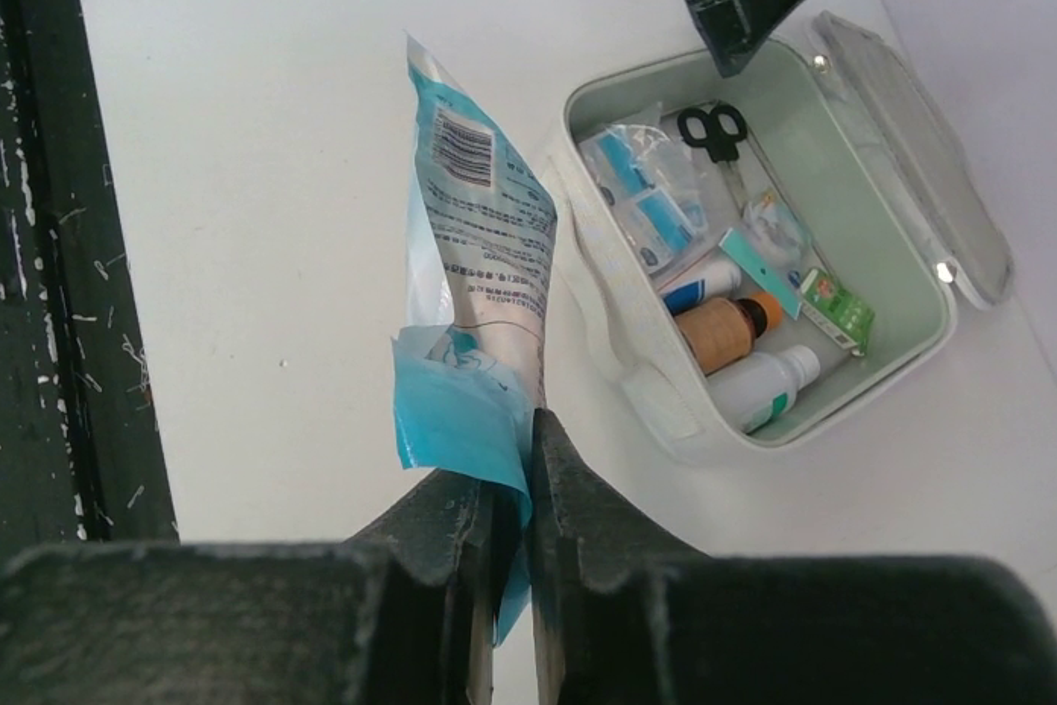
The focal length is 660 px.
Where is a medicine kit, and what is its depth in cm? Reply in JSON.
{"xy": [842, 213], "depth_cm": 49.1}
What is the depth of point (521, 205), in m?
0.178
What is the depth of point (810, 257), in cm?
51.5
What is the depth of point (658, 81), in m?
0.443
